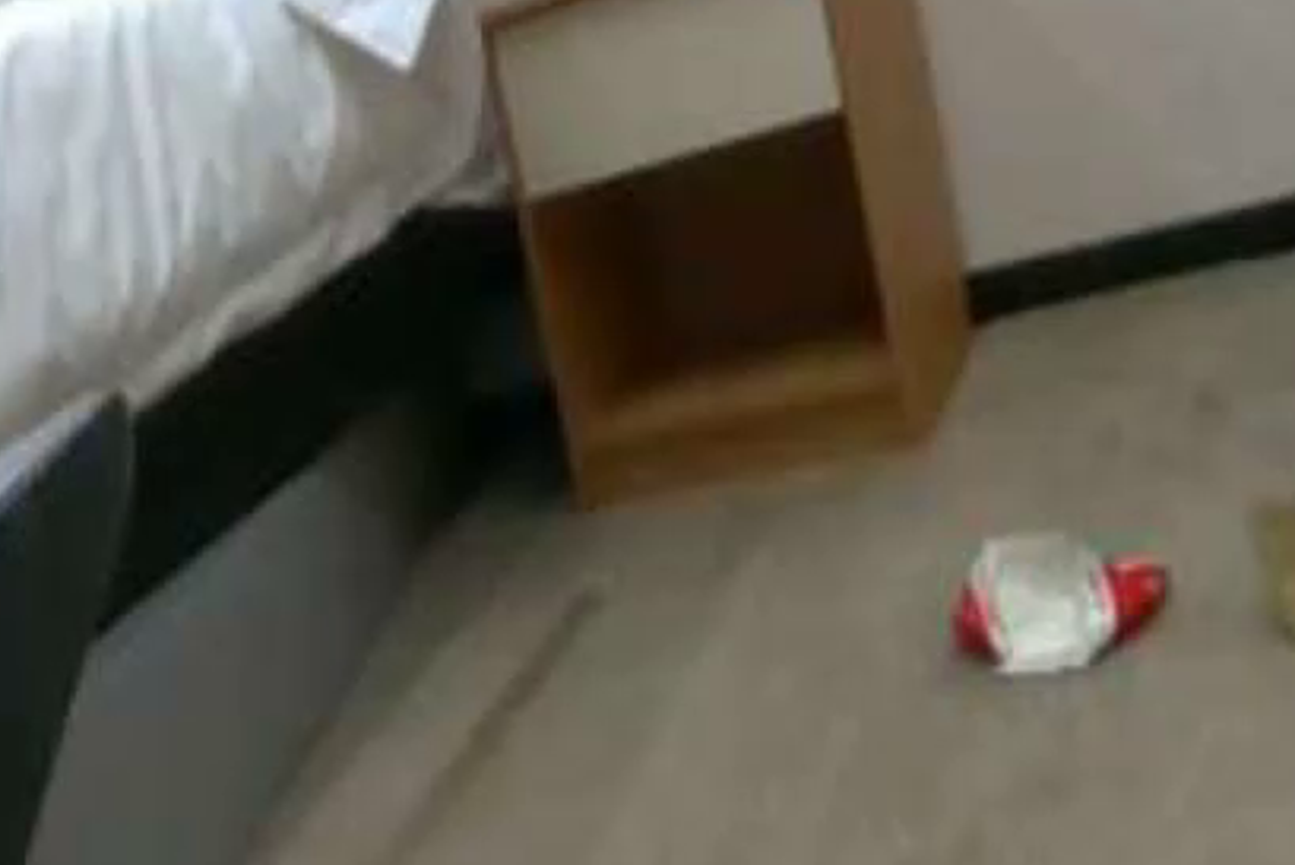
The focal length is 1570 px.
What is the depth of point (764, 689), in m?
1.24
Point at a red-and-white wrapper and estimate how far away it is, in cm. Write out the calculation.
Pixel: (1040, 609)
Endpoints: (966, 582), (1132, 635)
Apparent span = √((1132 - 966)² + (635 - 582)²) = 174 px
Physical span ≈ 12.0 cm
Depth = focal length × physical span / apparent span = 1570 × 12.0 / 174 = 108.3 cm
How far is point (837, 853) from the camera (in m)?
1.01
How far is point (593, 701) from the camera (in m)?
1.32
